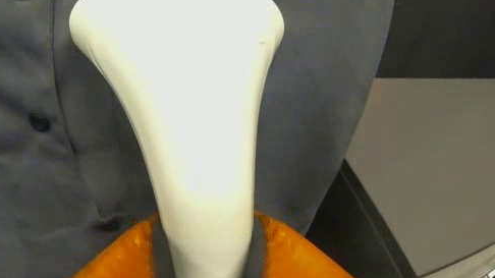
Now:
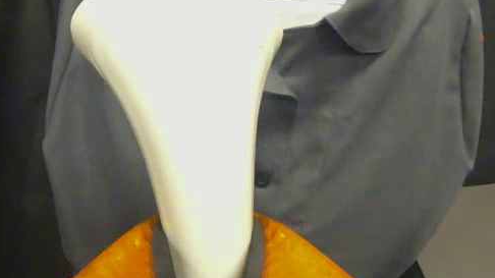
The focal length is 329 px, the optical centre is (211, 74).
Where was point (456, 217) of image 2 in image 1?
[392, 102]
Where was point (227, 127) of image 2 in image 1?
moved
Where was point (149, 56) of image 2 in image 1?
moved
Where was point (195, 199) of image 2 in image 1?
moved
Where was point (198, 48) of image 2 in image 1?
moved
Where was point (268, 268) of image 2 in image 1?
on the gripper
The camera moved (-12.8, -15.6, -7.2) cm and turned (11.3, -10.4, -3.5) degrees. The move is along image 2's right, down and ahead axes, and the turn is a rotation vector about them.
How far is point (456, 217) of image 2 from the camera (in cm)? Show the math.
Match in image 1: (392, 102)
Lens distortion: too large to triangulate
Estimated depth ≈ 38.8 cm
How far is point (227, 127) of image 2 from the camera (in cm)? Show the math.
Match in image 1: it moved, so can't triangulate
Estimated depth ≈ 11.9 cm
